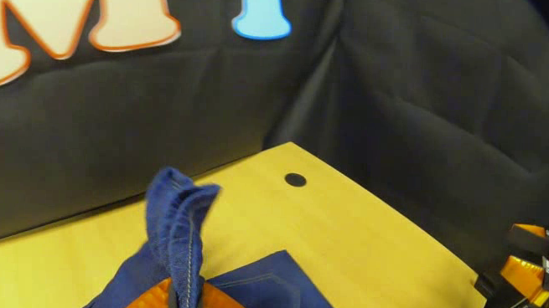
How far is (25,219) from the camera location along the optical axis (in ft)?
1.005

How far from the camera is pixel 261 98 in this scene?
61.7 cm

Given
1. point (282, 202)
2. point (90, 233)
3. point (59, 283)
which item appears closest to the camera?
point (59, 283)

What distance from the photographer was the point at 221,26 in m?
0.446

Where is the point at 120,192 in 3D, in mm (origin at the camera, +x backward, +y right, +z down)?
(-453, -297, 85)

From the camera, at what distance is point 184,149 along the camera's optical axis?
0.526 m

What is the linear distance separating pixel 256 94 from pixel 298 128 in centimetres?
22.4

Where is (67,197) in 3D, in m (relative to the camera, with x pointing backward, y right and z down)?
(-0.363, -0.360, 0.086)

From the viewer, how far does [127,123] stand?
39.8cm

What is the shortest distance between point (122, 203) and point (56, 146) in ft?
0.667

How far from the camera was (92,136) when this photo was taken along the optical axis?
0.357 m

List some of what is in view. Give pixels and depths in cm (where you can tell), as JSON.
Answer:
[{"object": "cuffs", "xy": [180, 216]}, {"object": "yellow wooden table", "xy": [8, 279], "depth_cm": 22.3}]

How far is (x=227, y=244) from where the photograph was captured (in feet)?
1.394

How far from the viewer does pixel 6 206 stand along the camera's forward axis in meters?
0.266

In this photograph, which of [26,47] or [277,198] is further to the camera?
[277,198]

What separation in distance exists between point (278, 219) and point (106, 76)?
0.415 meters

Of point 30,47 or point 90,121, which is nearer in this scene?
point 30,47

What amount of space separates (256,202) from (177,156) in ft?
0.635
